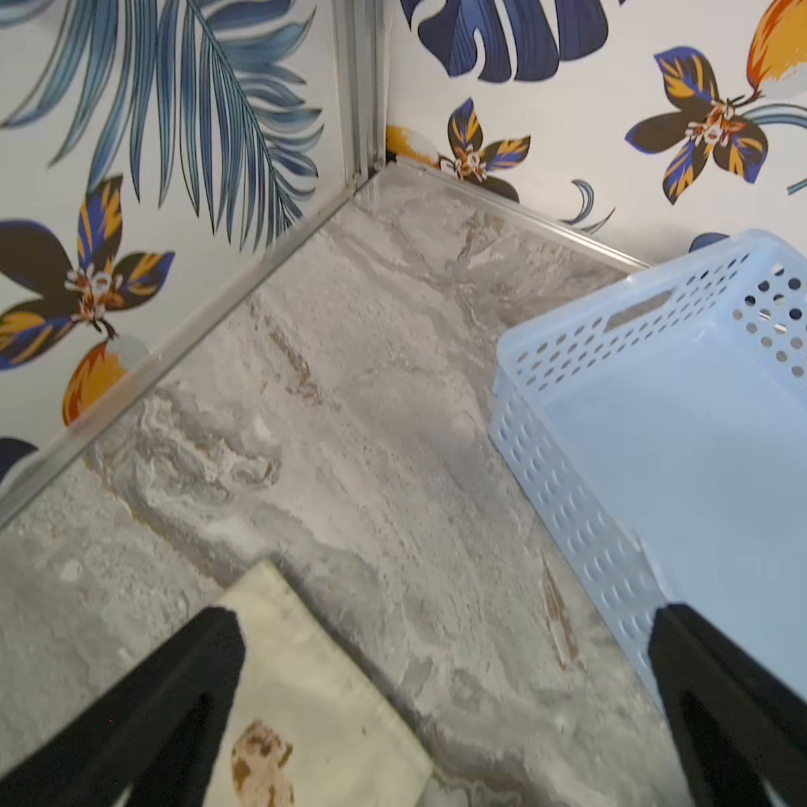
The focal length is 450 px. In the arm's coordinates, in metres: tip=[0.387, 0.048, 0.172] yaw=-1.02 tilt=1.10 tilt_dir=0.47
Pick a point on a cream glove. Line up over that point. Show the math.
Cream glove: at (300, 697)
Where the gripper would land: (396, 690)
Offset right in the picture ≈ -0.046 m
Offset up in the picture ≈ -0.004 m
Picture right, in the arm's axes = (cos(yaw), sin(yaw)) = (cos(-1.02), sin(-1.02)) = (0.523, -0.852)
Picture up, in the arm's axes = (-sin(yaw), cos(yaw)) = (0.852, 0.523)
Move = offset right × picture right + offset up × picture up = -0.046 × (0.523, -0.852) + (-0.004) × (0.852, 0.523) = (-0.027, 0.037) m
Goal = tip + move = (0.387, 0.048) + (-0.027, 0.037) = (0.360, 0.085) m
Distance to move = √((-0.027)² + 0.037²) = 0.046 m
Lined up to begin with (within 0.02 m)? 0.046 ≥ 0.02, so no
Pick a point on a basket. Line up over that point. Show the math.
Basket: at (791, 489)
Where the gripper would land: (396, 690)
Offset right in the picture ≈ 0.269 m
Offset up in the picture ≈ 0.112 m
Picture right, in the arm's axes = (cos(yaw), sin(yaw)) = (cos(-1.02), sin(-1.02)) = (0.523, -0.852)
Picture up, in the arm's axes = (-sin(yaw), cos(yaw)) = (0.852, 0.523)
Move = offset right × picture right + offset up × picture up = 0.269 × (0.523, -0.852) + 0.112 × (0.852, 0.523) = (0.236, -0.171) m
Goal = tip + move = (0.387, 0.048) + (0.236, -0.171) = (0.623, -0.123) m
Distance to move = √(0.236² + (-0.171)²) = 0.291 m
Lined up to begin with (within 0.02 m)? 0.291 ≥ 0.02, so no
